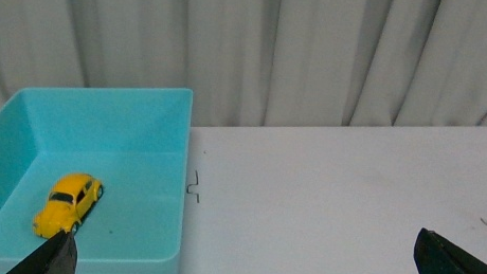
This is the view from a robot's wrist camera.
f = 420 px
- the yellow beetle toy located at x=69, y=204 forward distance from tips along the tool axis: 282 millimeters
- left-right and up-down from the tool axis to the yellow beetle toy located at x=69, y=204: 149 millimeters left, then 210 millimeters down
